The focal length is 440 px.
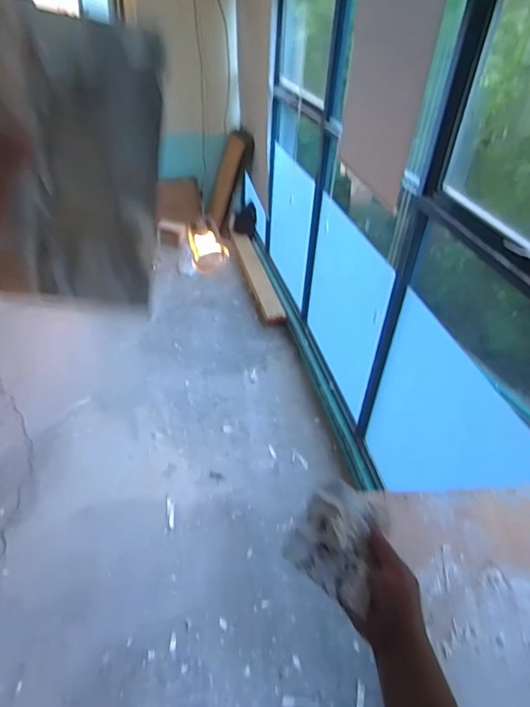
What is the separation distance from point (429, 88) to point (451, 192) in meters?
0.396

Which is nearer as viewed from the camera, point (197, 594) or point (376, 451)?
point (197, 594)

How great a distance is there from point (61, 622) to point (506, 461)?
2239mm

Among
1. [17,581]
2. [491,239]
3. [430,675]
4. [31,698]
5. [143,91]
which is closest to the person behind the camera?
[143,91]

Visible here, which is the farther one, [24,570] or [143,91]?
[24,570]

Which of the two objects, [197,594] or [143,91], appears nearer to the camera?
[143,91]

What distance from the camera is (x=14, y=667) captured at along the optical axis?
6.676 feet

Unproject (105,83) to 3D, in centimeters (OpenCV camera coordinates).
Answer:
(-10.1, -17.1, 27.6)

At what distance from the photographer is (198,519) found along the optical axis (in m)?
2.582

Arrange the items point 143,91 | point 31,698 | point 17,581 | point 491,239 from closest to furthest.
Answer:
point 143,91
point 491,239
point 31,698
point 17,581

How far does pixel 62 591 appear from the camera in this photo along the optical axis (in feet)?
7.546

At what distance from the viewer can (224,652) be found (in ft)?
6.839

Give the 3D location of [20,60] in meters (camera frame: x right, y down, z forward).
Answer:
(-0.147, -0.177, 0.263)

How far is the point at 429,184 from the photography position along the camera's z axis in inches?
72.41

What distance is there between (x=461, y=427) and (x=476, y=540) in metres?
1.310

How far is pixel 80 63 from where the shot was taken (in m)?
0.267

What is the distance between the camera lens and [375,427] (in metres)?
2.647

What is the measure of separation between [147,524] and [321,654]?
1.161 meters

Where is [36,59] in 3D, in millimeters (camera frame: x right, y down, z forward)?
(-140, -179, 266)

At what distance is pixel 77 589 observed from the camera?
2.307 meters

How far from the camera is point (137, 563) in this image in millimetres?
2400

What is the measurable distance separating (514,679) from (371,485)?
2.074 metres

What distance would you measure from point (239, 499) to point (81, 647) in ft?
3.488
